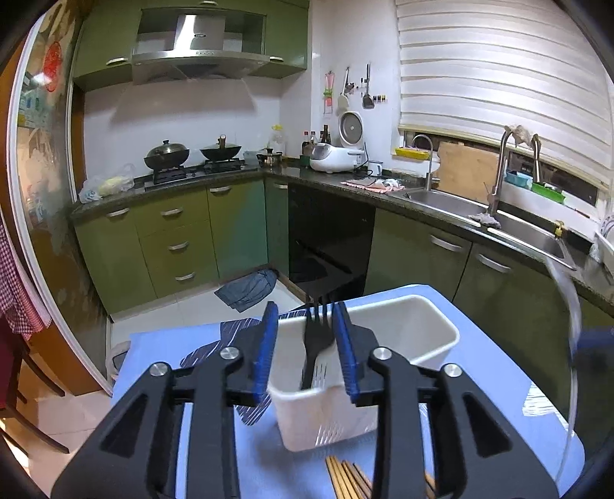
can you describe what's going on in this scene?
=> a two-fingered gripper is holding a black fork in front of a white plastic bin on a blue-covered table. behind it is a kitchen with green cabinets, a dark countertop, a stove with pans under a range hood, and a sink below a window with a white blind.
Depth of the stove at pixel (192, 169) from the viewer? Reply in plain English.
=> The stove at pixel (192, 169) sits about 1.485 metres away.
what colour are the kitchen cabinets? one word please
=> green
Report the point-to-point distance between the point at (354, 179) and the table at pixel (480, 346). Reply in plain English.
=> I'd say 0.999 metres.
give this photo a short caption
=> a gripper holds a black fork by a white bin in a kitchen with green cabinets.
